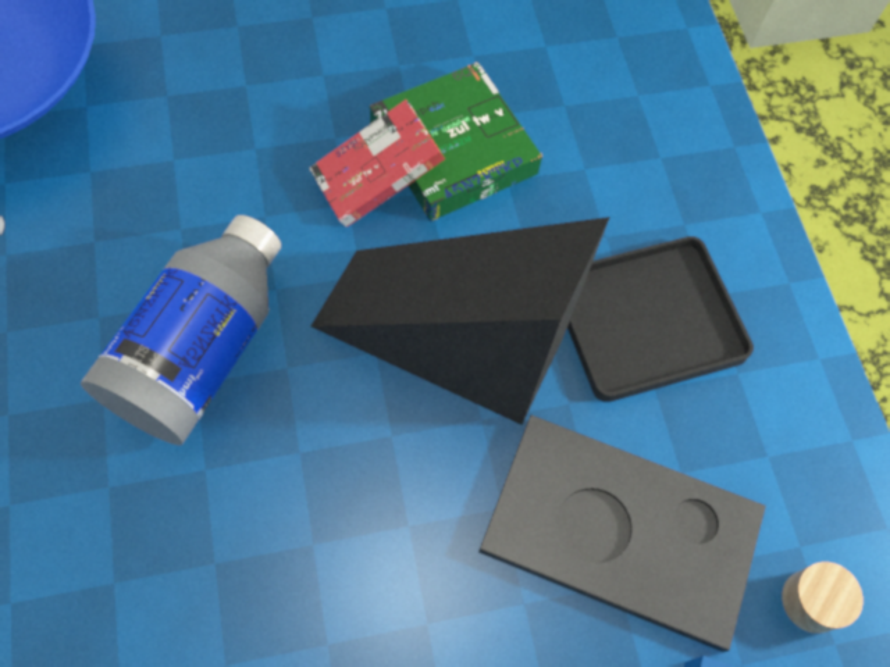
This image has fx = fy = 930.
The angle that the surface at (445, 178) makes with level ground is 0 degrees.
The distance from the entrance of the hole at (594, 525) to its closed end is 0.004 m.
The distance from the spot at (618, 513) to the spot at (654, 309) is 0.125 m.
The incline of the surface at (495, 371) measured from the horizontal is 90 degrees.
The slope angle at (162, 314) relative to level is 9 degrees.
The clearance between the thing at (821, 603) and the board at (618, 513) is 0.021 m.
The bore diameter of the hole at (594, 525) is 0.039 m.
